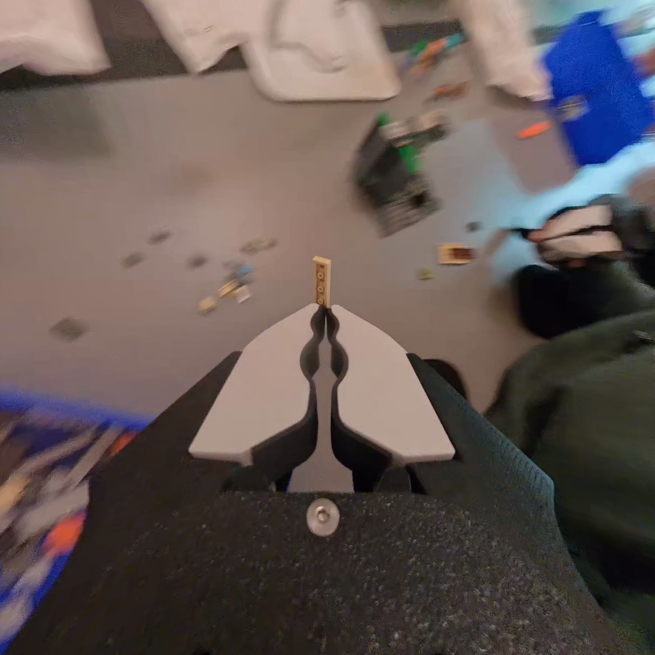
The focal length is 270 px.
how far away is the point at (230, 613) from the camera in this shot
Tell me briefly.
It's about 3.9 cm away.
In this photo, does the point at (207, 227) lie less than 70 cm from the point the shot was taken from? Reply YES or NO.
YES
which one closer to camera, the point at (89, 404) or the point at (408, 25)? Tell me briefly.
Should be the point at (89, 404).
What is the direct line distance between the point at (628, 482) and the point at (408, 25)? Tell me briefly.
The distance is about 72.2 cm.
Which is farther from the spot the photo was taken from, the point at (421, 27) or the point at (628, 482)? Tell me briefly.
It's the point at (421, 27).
